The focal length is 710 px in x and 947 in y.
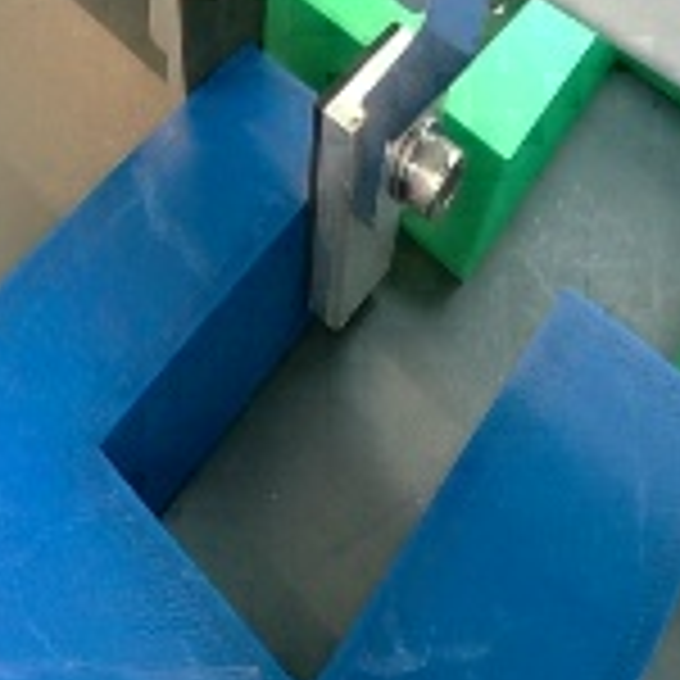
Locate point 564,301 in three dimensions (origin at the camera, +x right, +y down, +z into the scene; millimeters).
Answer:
(38, -5, 128)

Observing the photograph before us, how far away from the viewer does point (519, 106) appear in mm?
140

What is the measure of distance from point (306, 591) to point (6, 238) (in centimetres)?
8.8

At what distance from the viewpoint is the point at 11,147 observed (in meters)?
0.16

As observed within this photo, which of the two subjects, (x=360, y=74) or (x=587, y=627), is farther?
(x=360, y=74)

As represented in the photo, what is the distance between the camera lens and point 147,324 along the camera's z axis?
0.390ft

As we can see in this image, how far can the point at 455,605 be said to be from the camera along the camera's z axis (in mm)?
103

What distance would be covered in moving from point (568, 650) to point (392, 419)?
0.169ft

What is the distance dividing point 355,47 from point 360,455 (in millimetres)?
61

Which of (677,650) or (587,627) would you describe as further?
(677,650)

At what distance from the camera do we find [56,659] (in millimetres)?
92

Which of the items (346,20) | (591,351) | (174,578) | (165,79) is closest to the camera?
(174,578)

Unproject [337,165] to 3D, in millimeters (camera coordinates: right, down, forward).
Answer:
(-1, -23, 126)

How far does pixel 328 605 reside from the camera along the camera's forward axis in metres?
0.13

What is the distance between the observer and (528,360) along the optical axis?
0.12m

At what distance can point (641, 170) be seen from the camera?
0.18 metres

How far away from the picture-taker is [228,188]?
0.443 ft

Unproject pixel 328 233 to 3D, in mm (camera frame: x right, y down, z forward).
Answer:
(-3, -15, 136)

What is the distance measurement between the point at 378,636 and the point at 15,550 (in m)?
0.05

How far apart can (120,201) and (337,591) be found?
0.07 m

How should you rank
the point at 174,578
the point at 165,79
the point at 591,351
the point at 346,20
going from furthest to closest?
the point at 165,79 > the point at 346,20 > the point at 591,351 > the point at 174,578
